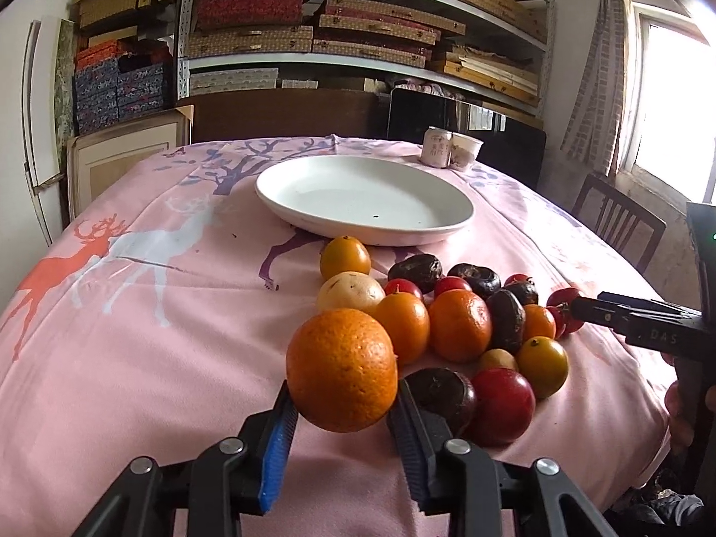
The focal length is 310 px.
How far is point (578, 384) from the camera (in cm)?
16.4
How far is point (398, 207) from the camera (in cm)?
35.5
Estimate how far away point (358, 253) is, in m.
0.215
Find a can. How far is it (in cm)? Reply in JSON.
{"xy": [437, 140], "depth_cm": 56.8}
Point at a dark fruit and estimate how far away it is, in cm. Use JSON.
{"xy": [423, 268], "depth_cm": 22.0}
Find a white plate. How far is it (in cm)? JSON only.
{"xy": [373, 201], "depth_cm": 36.3}
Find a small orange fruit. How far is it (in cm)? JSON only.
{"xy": [341, 355], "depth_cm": 9.5}
